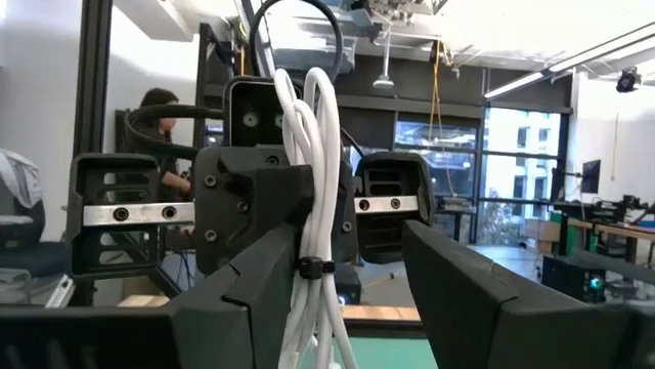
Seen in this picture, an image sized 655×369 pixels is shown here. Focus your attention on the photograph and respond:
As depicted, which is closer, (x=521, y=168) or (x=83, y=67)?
(x=83, y=67)

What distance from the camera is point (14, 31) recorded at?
8.933 feet

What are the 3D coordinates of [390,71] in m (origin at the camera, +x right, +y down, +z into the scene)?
(0.804, -1.362, 4.102)

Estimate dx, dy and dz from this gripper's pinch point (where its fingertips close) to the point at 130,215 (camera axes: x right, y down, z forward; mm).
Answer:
(-100, -2, 39)

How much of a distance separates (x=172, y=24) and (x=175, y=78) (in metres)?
0.557

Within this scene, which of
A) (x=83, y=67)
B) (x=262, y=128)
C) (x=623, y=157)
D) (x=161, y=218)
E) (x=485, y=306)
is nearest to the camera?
(x=485, y=306)

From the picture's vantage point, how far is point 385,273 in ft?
11.194

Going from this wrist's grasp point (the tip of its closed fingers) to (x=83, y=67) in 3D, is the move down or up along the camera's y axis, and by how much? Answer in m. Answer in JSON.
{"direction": "up", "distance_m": 0.205}

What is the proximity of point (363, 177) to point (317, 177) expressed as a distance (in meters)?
0.098

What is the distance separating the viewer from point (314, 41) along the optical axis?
12.066 feet

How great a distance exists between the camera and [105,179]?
15.5 centimetres

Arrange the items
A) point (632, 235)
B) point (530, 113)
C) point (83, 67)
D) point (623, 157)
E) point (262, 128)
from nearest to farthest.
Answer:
point (262, 128) → point (83, 67) → point (632, 235) → point (623, 157) → point (530, 113)

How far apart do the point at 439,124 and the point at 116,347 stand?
4456 mm

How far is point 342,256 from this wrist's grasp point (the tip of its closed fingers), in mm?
33

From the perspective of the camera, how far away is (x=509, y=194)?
425.1 cm

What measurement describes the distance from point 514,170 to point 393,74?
2023mm

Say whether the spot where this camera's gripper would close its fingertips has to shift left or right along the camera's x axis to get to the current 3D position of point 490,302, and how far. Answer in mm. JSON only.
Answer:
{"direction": "right", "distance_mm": 19}

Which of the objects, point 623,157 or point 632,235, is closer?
point 632,235

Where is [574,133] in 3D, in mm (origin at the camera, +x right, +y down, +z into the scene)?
(3108, -572, 4033)

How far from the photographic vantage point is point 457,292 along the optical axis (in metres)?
0.070

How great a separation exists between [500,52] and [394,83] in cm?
128.0

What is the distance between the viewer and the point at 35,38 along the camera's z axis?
2.842 m

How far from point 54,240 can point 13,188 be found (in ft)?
1.529

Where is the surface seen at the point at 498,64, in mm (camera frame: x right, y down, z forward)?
(2135, -1429, 4005)

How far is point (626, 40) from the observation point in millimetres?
2442

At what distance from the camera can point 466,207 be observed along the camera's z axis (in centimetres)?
376.9

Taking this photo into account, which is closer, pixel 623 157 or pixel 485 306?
pixel 485 306
